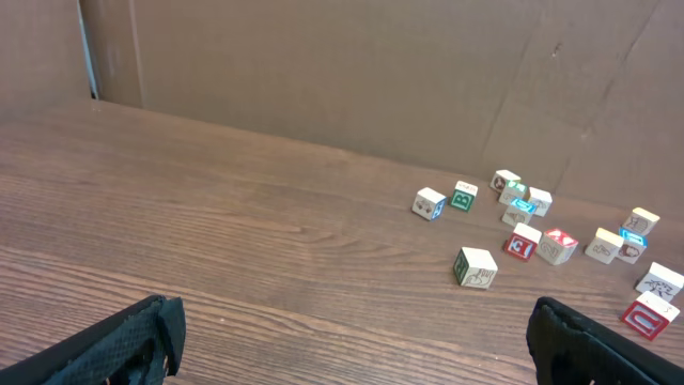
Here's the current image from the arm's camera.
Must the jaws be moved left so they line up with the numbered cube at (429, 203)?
nope
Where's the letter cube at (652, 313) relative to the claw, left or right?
Going by the photo, right.
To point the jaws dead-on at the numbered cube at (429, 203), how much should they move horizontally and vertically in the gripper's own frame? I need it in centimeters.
Shift 11.1 cm right and 13.8 cm down.
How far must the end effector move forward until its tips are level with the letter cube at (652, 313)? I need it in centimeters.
17.7 cm in the pointing direction.
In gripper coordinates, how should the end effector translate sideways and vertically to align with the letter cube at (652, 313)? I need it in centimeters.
Move the gripper 29.9 cm right and 17.9 cm down.
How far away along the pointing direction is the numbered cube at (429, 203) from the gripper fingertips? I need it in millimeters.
Roughly 329 mm.
